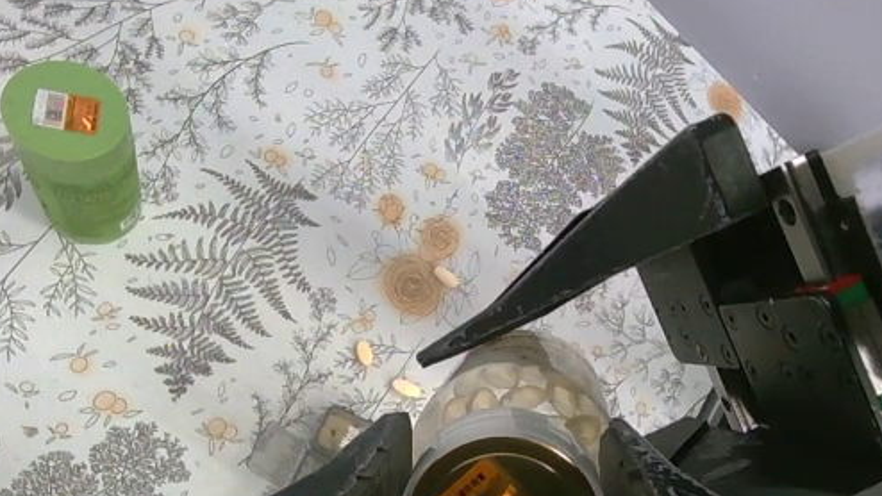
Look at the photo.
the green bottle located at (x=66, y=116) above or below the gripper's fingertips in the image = above
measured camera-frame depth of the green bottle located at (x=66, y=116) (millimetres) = 308
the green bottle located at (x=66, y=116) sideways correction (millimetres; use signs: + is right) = -198
